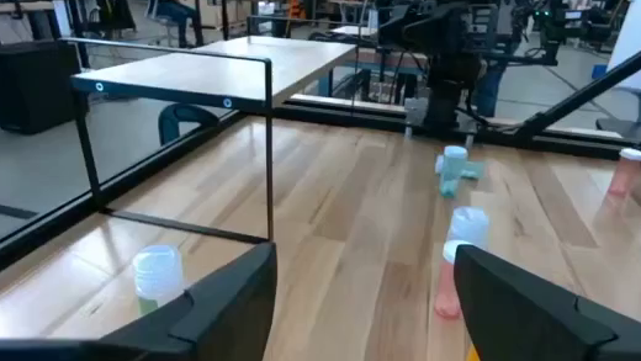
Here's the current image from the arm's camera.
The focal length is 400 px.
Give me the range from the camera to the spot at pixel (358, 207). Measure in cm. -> 48.0
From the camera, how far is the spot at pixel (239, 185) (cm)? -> 52.0
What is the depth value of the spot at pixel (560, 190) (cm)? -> 54.4
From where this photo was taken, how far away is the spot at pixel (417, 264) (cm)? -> 38.2
